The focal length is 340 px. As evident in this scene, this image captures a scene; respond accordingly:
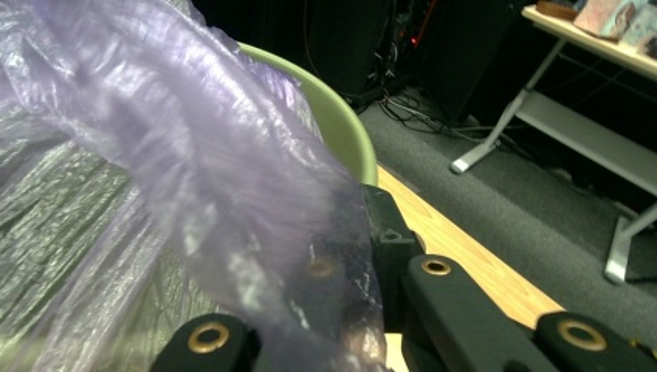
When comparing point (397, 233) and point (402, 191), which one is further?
point (402, 191)

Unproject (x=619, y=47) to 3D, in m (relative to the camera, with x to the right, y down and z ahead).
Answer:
(0.931, -0.444, 1.071)

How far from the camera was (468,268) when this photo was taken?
1.322 feet

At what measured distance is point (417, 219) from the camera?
1.448 feet

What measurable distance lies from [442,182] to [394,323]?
5.216 feet

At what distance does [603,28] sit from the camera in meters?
1.07

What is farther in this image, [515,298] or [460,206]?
[460,206]

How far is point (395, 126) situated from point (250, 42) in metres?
0.85

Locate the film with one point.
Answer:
[154,155]

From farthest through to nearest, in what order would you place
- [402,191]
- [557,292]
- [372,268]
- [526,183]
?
[526,183]
[557,292]
[402,191]
[372,268]

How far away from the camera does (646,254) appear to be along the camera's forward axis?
5.021ft

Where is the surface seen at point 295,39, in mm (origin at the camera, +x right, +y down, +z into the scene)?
(-154, -693, 1589)

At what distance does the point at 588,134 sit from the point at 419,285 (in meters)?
1.94

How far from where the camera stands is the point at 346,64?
1614mm

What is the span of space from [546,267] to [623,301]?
1.020 feet

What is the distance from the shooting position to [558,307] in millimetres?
393

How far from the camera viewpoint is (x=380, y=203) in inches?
3.62

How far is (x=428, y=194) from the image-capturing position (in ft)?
4.89
